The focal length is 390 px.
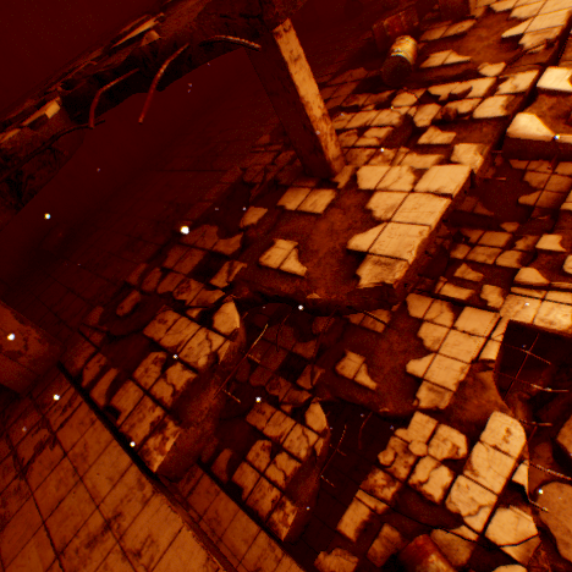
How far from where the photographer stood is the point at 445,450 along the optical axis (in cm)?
586

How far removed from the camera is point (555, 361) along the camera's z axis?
7896mm

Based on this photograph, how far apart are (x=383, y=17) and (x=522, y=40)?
517cm

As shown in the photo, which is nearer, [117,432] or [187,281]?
[117,432]

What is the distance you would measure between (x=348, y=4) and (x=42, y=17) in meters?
8.07

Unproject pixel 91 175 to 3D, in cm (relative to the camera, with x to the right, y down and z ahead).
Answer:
(-545, -307, 1083)

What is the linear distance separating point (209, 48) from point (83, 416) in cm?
479

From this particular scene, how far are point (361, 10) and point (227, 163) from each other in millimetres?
6762

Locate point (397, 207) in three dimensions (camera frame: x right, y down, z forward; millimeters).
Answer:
(1431, -1008, 5087)

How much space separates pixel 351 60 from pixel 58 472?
10059 mm

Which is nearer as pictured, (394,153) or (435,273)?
(394,153)

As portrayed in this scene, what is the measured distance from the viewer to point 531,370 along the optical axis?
26.2 ft

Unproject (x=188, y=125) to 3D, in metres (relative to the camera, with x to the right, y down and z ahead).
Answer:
(-3.09, -5.08, 12.41)

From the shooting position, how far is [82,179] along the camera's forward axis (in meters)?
10.7

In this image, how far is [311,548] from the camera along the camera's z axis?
8.44 m

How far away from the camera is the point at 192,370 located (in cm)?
485

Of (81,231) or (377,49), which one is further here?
(81,231)

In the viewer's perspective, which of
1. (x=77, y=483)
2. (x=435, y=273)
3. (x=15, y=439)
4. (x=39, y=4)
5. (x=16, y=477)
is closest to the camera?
(x=77, y=483)

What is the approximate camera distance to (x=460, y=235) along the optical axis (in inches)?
350

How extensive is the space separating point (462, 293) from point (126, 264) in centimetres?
654

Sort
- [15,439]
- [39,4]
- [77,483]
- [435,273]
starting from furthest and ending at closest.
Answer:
[39,4], [435,273], [15,439], [77,483]

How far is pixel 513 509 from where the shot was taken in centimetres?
508

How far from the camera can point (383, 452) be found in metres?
6.14
